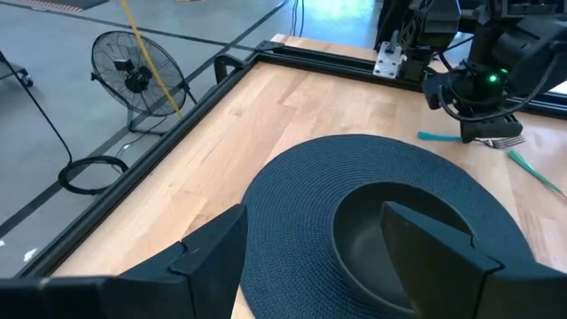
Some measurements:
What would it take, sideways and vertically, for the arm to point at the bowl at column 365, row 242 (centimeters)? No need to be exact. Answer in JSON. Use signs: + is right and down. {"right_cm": 9, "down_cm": 16}
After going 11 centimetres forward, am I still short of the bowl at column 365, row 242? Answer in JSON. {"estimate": true}
